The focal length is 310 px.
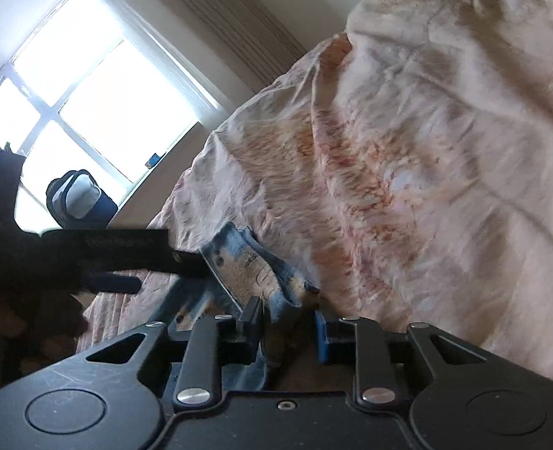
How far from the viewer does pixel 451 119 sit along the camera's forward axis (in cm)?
15.4

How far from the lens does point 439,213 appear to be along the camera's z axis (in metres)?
0.126

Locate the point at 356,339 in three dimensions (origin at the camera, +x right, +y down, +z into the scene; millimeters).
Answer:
(21, 31, 79)

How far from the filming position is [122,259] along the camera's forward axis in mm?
179

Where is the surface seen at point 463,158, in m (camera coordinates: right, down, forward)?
(0.091, -0.033, 0.132)

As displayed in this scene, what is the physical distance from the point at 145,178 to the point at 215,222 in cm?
141.0

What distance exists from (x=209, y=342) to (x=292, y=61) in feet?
5.168

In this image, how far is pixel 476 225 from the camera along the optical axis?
4.23 inches

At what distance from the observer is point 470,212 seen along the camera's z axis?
112mm

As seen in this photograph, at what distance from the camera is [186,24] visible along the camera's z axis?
4.056 feet

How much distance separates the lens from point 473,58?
0.576ft

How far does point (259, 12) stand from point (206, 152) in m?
1.286

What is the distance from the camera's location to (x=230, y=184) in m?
0.313

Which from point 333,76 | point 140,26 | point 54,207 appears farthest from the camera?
point 54,207

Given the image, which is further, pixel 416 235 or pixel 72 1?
pixel 72 1

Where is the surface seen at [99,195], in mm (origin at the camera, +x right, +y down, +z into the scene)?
(-1016, -168, 1590)

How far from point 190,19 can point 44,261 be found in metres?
1.508

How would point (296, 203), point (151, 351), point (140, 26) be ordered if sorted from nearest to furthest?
1. point (151, 351)
2. point (296, 203)
3. point (140, 26)

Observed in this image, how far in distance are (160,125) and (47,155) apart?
96.6cm

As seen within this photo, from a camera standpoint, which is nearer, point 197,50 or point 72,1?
point 197,50

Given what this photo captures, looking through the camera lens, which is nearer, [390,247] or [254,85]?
[390,247]

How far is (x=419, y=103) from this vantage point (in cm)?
18.6

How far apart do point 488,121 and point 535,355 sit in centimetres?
12.3
